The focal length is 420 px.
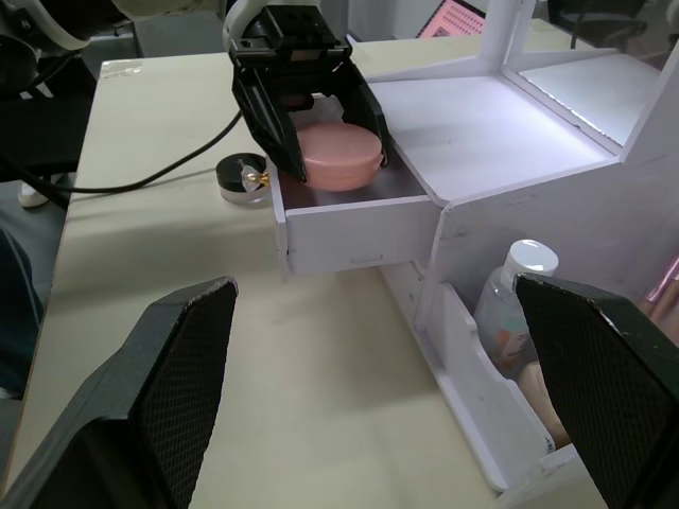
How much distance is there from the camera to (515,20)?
1.040 ft

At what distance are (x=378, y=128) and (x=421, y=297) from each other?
108 millimetres

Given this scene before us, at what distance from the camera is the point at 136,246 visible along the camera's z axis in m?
0.352

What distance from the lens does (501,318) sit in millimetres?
218

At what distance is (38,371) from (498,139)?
33.3 centimetres

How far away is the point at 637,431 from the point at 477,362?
166mm

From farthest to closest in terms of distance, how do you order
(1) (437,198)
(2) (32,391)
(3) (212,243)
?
(3) (212,243) > (2) (32,391) > (1) (437,198)

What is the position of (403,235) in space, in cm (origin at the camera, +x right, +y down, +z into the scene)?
(3.4, -0.8, 23.6)

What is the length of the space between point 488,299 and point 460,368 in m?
0.047

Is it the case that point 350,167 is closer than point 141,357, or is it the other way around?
point 141,357

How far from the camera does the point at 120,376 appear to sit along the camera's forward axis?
60 mm

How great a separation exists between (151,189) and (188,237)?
87mm

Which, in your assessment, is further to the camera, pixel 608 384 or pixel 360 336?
pixel 360 336

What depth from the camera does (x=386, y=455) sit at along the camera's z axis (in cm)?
23.8

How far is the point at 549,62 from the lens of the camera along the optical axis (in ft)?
1.154

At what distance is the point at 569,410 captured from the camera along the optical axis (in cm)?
8.1

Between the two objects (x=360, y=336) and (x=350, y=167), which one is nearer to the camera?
(x=350, y=167)

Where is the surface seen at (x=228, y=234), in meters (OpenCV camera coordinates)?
(-0.100, -0.014, 0.365)

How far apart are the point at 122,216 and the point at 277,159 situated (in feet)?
0.725

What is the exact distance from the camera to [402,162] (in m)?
0.260

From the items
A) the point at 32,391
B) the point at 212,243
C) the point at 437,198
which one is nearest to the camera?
the point at 437,198

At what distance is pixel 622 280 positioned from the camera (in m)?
0.279

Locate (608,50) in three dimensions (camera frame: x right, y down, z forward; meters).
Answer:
(0.228, -0.173, 0.357)
